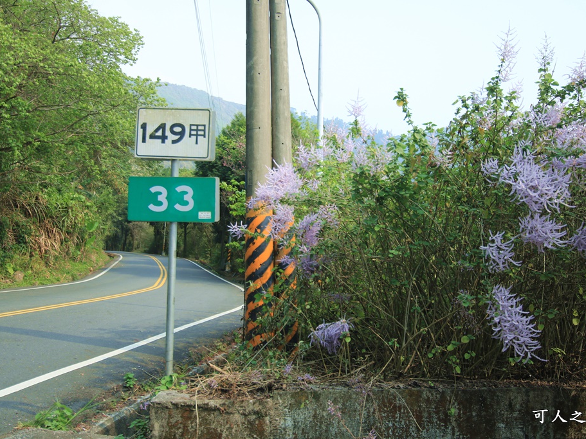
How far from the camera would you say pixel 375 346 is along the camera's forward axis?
15.3 feet

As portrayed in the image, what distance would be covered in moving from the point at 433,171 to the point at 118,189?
2878 centimetres

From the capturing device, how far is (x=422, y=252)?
4.30m

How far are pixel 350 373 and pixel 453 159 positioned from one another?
184 centimetres

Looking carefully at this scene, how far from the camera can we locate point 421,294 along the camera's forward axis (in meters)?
4.50

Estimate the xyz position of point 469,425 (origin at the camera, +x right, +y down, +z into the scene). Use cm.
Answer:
(129, 150, 420)

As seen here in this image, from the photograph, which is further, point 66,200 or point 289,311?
point 66,200

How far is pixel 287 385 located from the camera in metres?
4.38

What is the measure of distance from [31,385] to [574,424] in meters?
5.31

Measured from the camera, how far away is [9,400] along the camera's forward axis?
18.9 ft

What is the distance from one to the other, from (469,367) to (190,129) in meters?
3.31

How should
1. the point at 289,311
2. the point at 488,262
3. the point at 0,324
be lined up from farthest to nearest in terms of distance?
the point at 0,324, the point at 289,311, the point at 488,262

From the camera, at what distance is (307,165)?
199 inches

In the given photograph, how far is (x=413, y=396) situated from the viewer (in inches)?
165

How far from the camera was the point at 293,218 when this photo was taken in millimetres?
4962

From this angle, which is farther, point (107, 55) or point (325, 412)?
point (107, 55)

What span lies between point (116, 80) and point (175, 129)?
15485mm

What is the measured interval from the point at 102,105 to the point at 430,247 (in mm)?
17409

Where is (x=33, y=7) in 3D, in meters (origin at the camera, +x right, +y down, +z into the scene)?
(-9.01, -7.37, 20.33)

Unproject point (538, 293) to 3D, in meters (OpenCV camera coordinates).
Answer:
(1.86, 0.56, 4.34)

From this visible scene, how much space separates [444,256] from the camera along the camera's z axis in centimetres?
436

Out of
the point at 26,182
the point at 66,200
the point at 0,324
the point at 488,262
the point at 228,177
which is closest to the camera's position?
the point at 488,262

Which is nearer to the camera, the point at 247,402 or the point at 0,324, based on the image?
the point at 247,402
